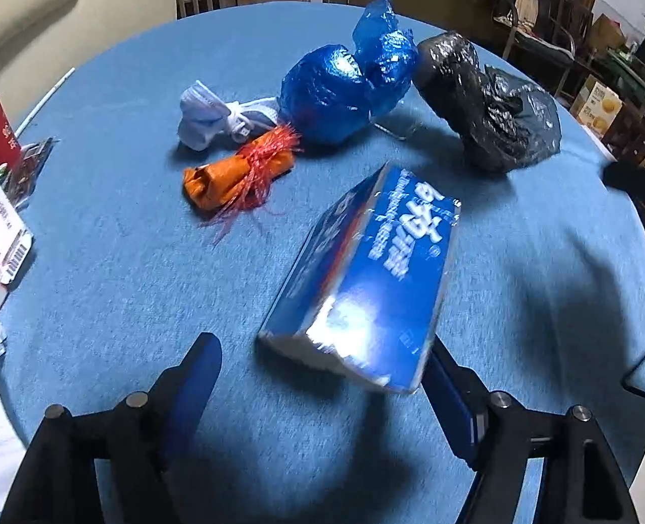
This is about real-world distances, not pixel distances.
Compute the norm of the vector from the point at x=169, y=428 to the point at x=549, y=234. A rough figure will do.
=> 249 mm
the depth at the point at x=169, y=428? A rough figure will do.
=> 64 mm
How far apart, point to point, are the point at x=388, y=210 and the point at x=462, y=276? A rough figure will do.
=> 87 mm
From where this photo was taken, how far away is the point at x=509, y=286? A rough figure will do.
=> 162 mm
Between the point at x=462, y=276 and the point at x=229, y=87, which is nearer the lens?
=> the point at x=462, y=276
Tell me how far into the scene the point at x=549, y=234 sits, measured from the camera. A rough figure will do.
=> 185 mm
